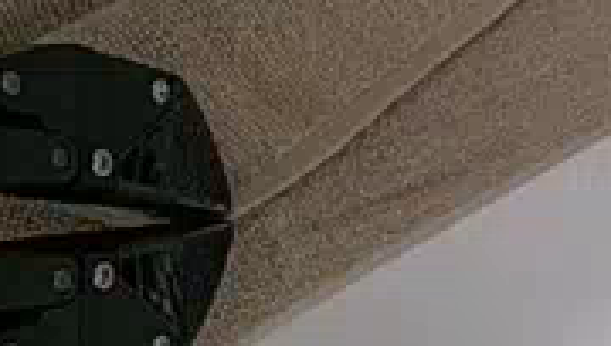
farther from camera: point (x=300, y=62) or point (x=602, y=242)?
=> point (x=602, y=242)
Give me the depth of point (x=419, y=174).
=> approx. 24.1 cm
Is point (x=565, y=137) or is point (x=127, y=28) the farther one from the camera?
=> point (x=565, y=137)
